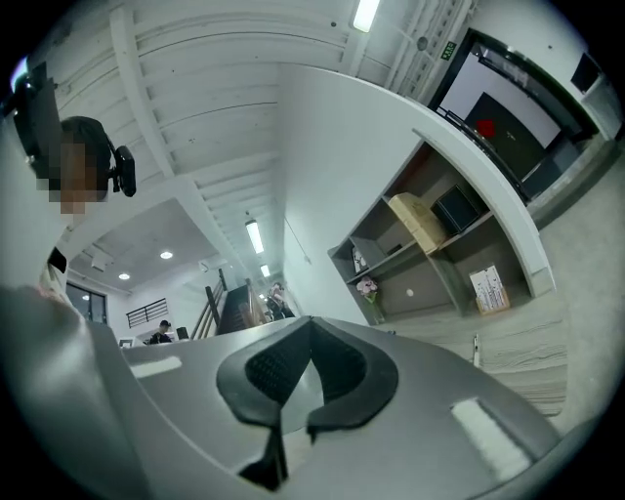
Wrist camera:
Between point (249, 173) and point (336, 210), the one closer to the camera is point (336, 210).
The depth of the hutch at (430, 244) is 0.4 m.
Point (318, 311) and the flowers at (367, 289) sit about 2.1 m from each other.
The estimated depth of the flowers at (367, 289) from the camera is 0.9 m.
